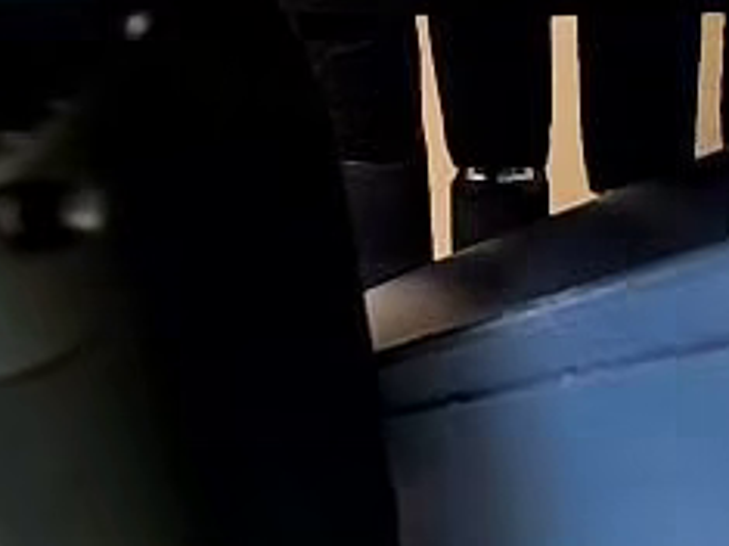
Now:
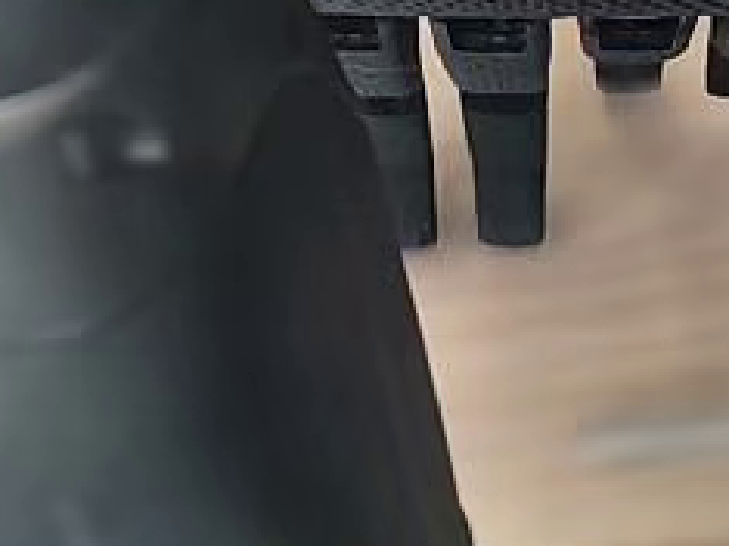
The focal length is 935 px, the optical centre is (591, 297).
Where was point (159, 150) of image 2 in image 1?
on the gripper
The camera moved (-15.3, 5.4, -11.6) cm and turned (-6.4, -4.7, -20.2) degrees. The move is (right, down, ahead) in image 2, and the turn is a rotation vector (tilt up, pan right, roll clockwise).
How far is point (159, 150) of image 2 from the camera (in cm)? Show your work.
Match in image 1: it moves with the camera, so can't triangulate
Depth by eye ≈ 4.8 cm
